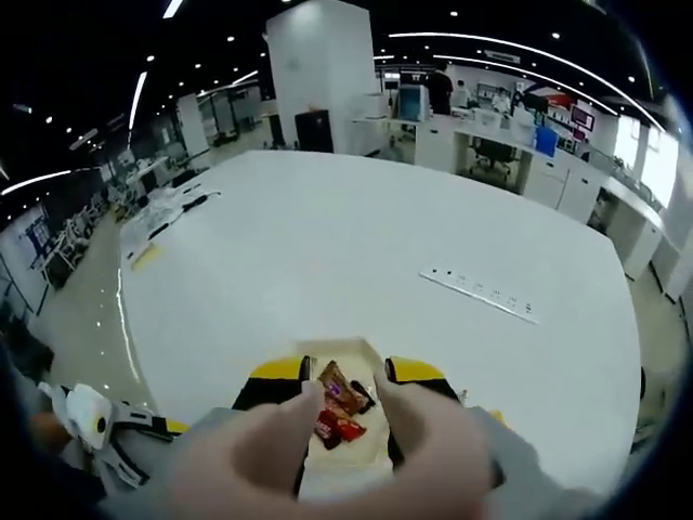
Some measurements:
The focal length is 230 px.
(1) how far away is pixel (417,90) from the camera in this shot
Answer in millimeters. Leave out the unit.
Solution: 1710
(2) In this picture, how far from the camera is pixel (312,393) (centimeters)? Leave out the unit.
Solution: 7.9
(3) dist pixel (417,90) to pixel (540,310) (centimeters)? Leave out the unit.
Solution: 220.0
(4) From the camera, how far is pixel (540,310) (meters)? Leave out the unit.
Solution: 0.359
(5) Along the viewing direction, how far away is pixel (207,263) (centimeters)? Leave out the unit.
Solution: 54.9
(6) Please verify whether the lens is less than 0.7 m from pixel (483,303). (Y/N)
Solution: Y
